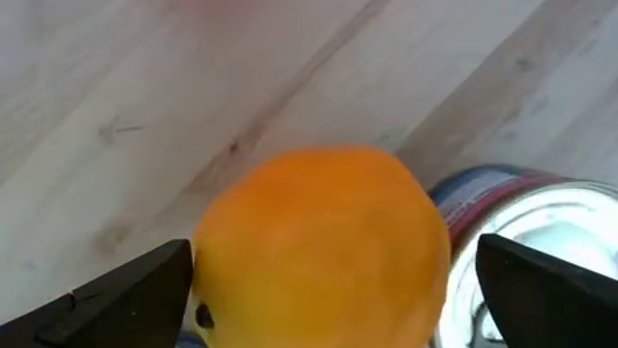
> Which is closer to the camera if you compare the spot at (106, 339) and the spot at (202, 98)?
the spot at (106, 339)
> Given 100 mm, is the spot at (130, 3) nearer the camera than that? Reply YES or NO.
NO
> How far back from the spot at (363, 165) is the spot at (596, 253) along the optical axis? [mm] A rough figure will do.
~33 mm
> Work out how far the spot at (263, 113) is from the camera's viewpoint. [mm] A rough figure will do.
~147 mm
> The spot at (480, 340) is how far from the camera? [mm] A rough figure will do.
~129 mm
